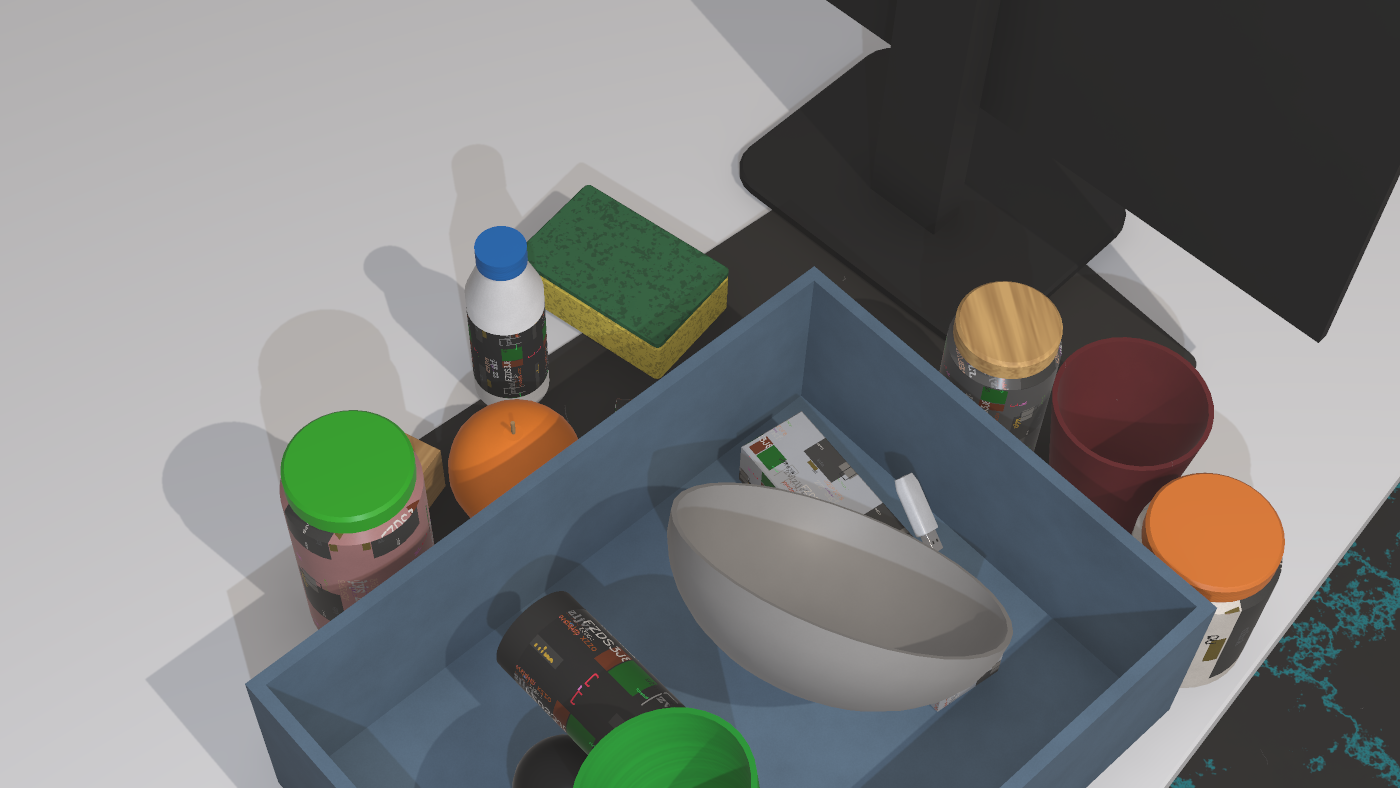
how far the jar at pixel (352, 507) from the monitor at pixel (1122, 106)
Measure in metres. Tell me briefly. Answer: roughly 0.49 m
how far the spot at (994, 189) from the cup at pixel (1126, 422)
Measure in metres. Tell me briefly. Answer: roughly 0.21 m
how far the bowl at pixel (833, 591) from the spot at (409, 65)
Measure in metres. Tell me briefly. Answer: roughly 0.52 m
how far the spot at (446, 234) from the spot at (109, 595)
Measure in metres. Tell me briefly. Answer: roughly 0.32 m
how far the spot at (1123, 379) from the spot at (767, 714)
Measure in metres. Tell me briefly. Answer: roughly 0.29 m
Can you tell how far the monitor at pixel (1122, 106) is from the camera (metres)? Tell me briefly. Answer: Roughly 1.20 m.
Along the viewing direction, how far away is the spot at (1123, 379) (metres)? Tell me briefly. Answer: It's about 1.24 m away.
the spot at (1182, 634) further than 0.65 m from cam Answer: yes
